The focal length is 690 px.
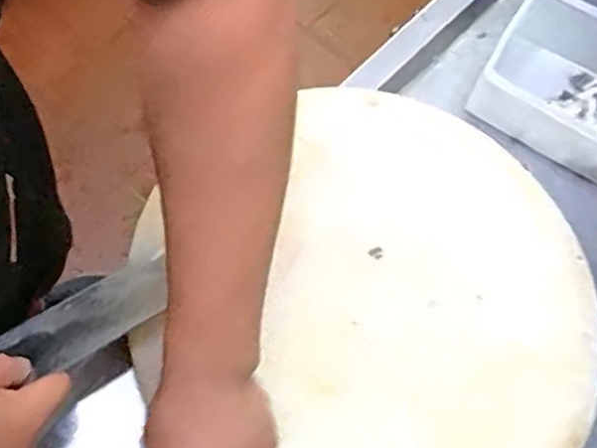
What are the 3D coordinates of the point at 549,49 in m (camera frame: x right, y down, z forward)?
(0.253, -0.184, 0.793)

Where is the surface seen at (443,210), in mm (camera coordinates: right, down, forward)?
(119, -13, 638)

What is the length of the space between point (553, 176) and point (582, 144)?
0.053 meters

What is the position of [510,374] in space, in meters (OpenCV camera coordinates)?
(0.162, 0.121, 0.602)

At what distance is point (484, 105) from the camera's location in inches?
28.72

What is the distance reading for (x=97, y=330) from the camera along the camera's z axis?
1.610 ft

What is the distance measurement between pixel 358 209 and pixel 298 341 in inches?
5.07

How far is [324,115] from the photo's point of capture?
65.1 centimetres

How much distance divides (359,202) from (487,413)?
7.79 inches

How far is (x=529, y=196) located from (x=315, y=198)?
0.608 ft

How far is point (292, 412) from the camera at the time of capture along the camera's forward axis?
0.566 m

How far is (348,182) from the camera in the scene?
635 mm

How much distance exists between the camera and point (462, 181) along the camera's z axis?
2.123 feet

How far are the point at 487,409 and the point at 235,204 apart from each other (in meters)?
0.317

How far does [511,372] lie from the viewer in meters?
0.604

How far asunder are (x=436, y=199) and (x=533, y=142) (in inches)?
5.96

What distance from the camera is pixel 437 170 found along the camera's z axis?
2.119ft

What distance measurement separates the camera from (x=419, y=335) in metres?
0.603
